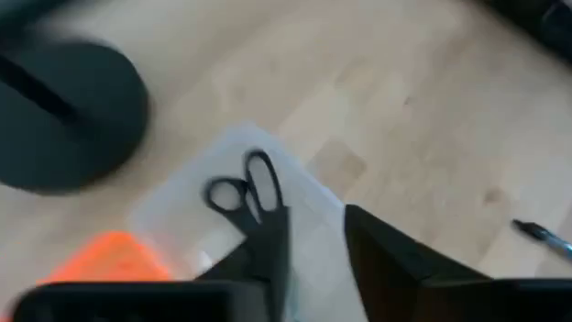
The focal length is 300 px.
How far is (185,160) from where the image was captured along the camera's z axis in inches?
12.05

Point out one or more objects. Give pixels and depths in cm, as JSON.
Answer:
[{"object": "black-handled scissors", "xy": [253, 191], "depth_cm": 28.4}]

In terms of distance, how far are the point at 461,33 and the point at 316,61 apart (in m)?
0.211

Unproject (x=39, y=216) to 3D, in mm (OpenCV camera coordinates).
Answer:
(-231, 52, 276)

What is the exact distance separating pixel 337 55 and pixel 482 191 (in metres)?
0.227

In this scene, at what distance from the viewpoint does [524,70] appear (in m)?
0.385

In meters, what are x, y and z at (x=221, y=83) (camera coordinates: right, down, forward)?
(-0.074, -0.090, 0.342)

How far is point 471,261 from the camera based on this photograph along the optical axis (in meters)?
0.290

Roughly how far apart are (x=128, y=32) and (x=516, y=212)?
487 millimetres

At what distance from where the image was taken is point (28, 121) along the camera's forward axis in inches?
11.06

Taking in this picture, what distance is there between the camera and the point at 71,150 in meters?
0.273

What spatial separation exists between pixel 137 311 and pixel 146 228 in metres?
0.271

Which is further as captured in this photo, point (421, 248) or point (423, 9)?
point (423, 9)

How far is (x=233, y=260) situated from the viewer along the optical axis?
0.066 meters

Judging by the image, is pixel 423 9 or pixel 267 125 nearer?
pixel 267 125

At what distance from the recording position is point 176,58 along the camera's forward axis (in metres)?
0.350

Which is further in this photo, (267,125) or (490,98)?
(490,98)

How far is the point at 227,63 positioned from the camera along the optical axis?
0.353 m
